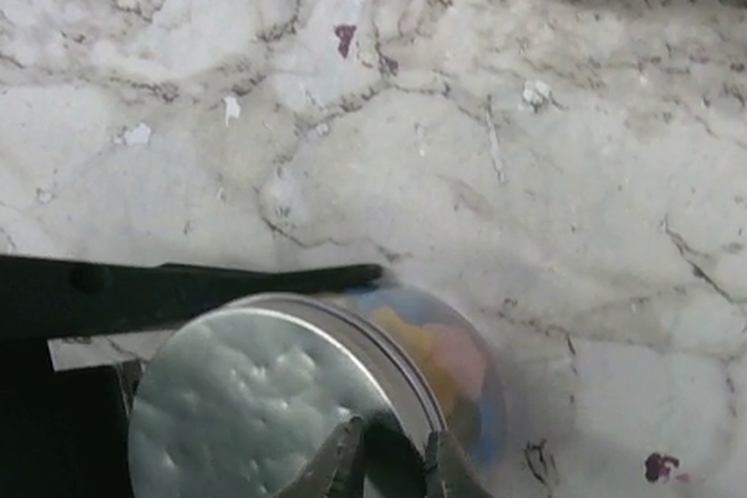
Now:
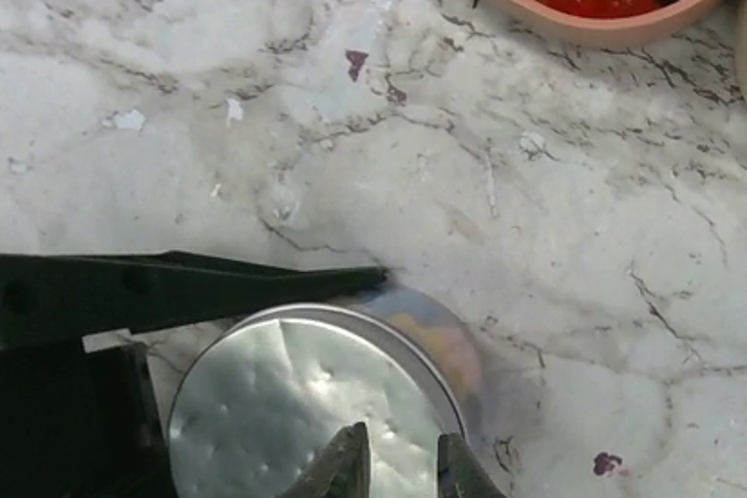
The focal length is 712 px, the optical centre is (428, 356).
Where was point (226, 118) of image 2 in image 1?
[225, 117]
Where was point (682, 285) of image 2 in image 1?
[730, 236]
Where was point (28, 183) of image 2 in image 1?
[53, 211]
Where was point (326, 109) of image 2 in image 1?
[319, 92]
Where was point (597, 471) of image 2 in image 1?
[650, 477]
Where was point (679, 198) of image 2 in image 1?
[714, 131]
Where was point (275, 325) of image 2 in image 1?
moved
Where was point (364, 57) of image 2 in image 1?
[353, 29]
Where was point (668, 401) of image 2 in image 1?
[728, 382]
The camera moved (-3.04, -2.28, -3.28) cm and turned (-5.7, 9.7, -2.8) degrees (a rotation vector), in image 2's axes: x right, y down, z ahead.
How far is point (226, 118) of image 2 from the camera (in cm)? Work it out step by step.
Same point in image 1: (225, 117)
Lens distortion: small
Corrected for the turn = (225, 117) rotated by (5.7, -9.7, 2.8) degrees = (90, 2)
Disparity in x = 90 − 226 = -136 px
Pixels from centre = 90 − 428 = -338 px
Depth = (focal length × move right − pixels from centre × move ahead) ÷ disparity = (712 × (-3.04) − (-338) × (-3.28)) ÷ (-136) = (-2164.48 − 1108.64) ÷ (-136) = -3273.12 ÷ (-136) = 24.1 cm
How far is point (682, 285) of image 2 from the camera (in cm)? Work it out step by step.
Same point in image 1: (730, 236)
Lens distortion: small
Corrected for the turn = (730, 236) rotated by (5.7, -9.7, 2.8) degrees = (607, 182)
Disparity in y = 182 − 285 = -103 px
Pixels from centre = 182 − 356 = -174 px
Depth = (focal length × move down − pixels from centre × move ahead) ÷ disparity = (712 × (-2.28) − (-174) × (-3.28)) ÷ (-103) = (-1623.36 − 570.72) ÷ (-103) = -2194.08 ÷ (-103) = 21.3 cm
